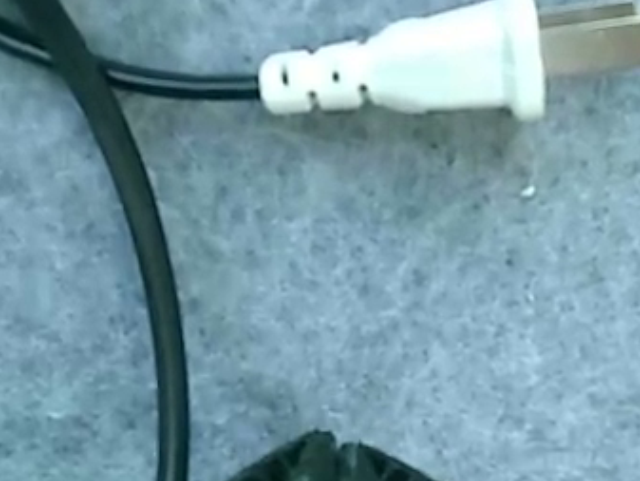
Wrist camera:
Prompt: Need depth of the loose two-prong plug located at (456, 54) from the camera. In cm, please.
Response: Relative to the camera, the loose two-prong plug located at (456, 54) sits at a depth of 12 centimetres.

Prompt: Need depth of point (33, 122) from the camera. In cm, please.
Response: Relative to the camera, point (33, 122) sits at a depth of 14 centimetres.

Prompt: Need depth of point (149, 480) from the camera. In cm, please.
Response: Relative to the camera, point (149, 480) sits at a depth of 14 centimetres.

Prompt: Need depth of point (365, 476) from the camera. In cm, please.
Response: Relative to the camera, point (365, 476) sits at a depth of 11 centimetres.

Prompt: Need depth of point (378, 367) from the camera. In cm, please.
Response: Relative to the camera, point (378, 367) sits at a depth of 14 centimetres.

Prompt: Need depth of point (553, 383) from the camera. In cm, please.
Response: Relative to the camera, point (553, 383) sits at a depth of 14 centimetres.

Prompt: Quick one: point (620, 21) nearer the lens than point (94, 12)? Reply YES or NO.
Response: YES

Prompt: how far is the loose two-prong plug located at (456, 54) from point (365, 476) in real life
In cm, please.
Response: The loose two-prong plug located at (456, 54) lies at a distance from point (365, 476) of about 6 centimetres.

